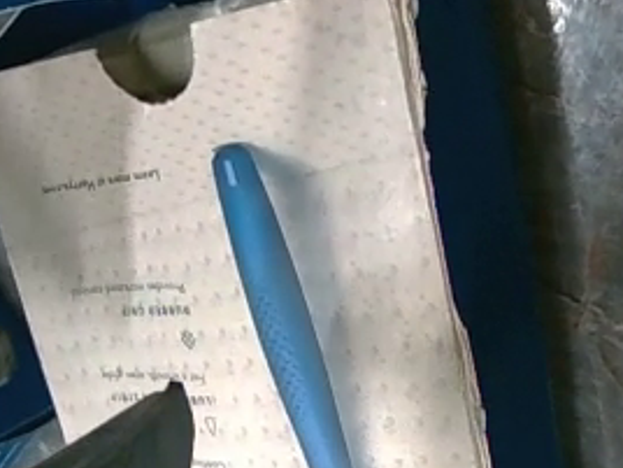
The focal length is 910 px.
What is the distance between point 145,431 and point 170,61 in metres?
0.08

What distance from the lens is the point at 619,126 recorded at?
16.2 cm

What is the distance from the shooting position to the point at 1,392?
0.26 metres

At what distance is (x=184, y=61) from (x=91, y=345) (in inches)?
2.80

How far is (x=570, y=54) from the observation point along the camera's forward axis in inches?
6.45

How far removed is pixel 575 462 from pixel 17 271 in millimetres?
132

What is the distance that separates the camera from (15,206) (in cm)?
21.2

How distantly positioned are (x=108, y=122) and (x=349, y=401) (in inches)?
2.93

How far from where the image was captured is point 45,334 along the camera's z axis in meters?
0.22

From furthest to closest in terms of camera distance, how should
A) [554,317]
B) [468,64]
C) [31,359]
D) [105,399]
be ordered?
[31,359]
[105,399]
[554,317]
[468,64]

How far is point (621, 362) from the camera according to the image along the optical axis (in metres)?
0.17

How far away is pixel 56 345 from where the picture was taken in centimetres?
21.8

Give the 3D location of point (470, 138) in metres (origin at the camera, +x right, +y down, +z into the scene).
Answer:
(0.028, -0.017, 0.157)

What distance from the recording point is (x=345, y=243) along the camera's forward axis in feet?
0.54

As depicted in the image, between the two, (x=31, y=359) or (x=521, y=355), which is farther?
(x=31, y=359)

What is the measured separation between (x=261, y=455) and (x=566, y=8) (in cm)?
10.6

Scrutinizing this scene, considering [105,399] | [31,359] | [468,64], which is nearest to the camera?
[468,64]

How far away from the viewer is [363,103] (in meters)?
0.15

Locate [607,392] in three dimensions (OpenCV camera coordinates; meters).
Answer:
(0.060, 0.032, 0.176)

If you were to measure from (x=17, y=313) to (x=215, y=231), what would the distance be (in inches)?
4.69

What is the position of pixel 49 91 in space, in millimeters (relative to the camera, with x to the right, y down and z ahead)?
(-53, -29, 197)

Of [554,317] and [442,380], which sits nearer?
[442,380]

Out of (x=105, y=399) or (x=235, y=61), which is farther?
(x=105, y=399)
